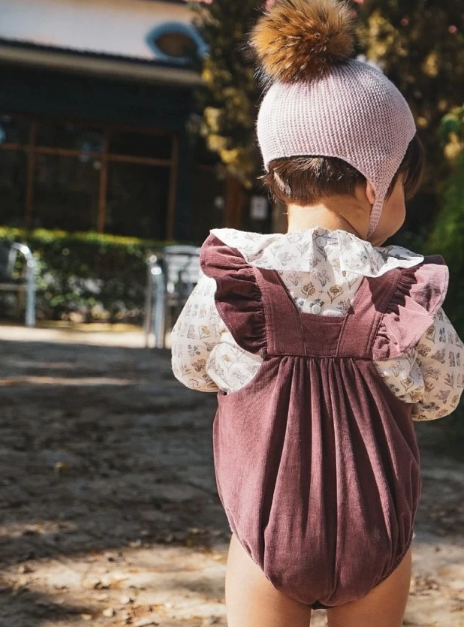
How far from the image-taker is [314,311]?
1453 mm

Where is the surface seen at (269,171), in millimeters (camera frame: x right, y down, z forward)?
(68, -255, 1585)

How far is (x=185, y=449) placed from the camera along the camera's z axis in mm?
4691

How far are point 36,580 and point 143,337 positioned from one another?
26.4ft

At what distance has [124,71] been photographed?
1351cm

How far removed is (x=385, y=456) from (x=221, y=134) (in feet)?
35.5

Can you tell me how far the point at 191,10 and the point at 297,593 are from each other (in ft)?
37.6

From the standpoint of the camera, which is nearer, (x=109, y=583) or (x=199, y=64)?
(x=109, y=583)

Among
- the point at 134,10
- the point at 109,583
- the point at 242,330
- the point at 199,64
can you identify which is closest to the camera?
the point at 242,330

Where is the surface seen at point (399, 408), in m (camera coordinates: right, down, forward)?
(0.29, 0.16, 1.51)

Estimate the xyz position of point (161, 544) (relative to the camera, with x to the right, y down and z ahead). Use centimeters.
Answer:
(-25, 83, 319)

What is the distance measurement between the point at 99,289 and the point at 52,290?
640 millimetres

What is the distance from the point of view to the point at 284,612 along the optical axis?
1.46 meters

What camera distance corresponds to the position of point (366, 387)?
57.5 inches

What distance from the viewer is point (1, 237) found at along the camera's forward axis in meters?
12.0

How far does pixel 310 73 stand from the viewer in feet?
5.00

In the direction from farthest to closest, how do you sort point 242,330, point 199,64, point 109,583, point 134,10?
point 134,10
point 199,64
point 109,583
point 242,330

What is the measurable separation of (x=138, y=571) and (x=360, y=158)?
6.19 feet

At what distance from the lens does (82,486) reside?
3.90m

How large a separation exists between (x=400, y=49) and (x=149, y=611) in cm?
984

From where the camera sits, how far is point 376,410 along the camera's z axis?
146 cm

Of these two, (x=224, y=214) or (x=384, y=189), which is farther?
(x=224, y=214)

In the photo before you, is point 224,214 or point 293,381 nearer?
point 293,381
